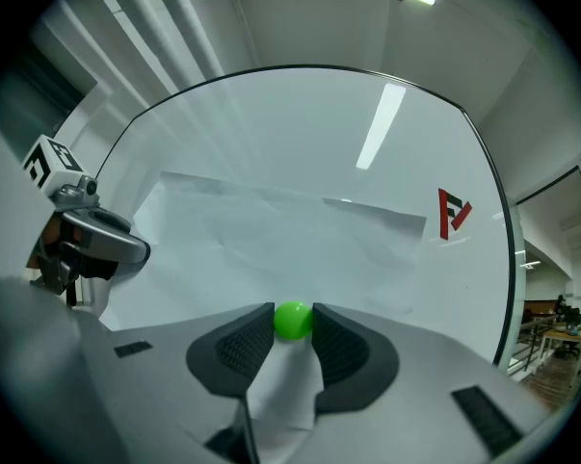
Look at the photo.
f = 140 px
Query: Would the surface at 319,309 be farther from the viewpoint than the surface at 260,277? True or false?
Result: False.
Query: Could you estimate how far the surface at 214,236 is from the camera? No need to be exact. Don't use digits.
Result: Fourteen centimetres.
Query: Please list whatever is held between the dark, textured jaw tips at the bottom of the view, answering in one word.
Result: Ball
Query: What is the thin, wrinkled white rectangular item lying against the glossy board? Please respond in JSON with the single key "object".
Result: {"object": "sheet of paper"}
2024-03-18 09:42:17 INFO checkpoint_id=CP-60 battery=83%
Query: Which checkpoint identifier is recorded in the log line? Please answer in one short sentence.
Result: The recorded checkpoint identifier is CP-60.
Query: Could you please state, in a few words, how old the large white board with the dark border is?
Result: Its age cannot be determined.
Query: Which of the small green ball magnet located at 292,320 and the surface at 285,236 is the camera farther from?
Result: The surface at 285,236.
